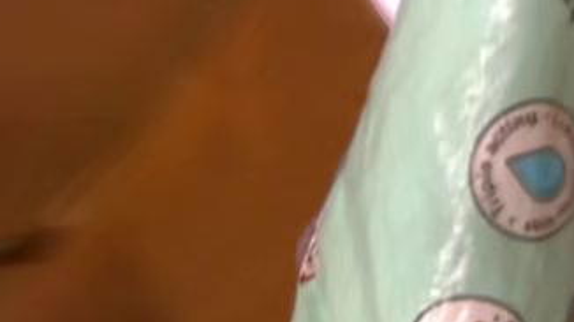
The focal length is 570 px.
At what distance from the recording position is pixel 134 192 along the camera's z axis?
502 millimetres

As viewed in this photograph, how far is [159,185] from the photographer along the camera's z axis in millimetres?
470

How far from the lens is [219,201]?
1.335ft

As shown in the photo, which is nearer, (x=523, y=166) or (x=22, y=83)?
(x=523, y=166)

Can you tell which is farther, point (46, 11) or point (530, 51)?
point (46, 11)

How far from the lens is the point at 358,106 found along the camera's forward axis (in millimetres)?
301

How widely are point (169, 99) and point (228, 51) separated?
0.081 m

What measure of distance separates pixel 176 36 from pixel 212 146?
0.076m

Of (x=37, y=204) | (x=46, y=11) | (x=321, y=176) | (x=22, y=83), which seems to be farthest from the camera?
(x=37, y=204)

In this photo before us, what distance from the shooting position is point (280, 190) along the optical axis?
0.355 metres

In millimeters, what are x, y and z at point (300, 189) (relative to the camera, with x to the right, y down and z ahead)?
(9, 17, 340)

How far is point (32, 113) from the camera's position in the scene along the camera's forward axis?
459 millimetres

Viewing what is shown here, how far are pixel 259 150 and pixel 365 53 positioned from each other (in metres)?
0.104

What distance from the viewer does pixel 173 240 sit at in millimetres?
460

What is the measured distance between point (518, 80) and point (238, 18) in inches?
13.23

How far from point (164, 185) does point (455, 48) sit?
1.381 ft

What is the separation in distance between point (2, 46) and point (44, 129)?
0.114m

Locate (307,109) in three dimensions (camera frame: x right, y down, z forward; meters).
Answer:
(0.013, -0.029, 0.332)

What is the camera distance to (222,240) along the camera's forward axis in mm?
406

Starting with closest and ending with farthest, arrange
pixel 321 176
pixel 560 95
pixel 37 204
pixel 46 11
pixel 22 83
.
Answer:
pixel 560 95
pixel 321 176
pixel 46 11
pixel 22 83
pixel 37 204

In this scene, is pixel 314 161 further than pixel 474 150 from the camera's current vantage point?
Yes

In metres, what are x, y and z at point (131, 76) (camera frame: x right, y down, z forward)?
(-0.107, -0.059, 0.439)

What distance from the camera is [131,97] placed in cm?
46.0
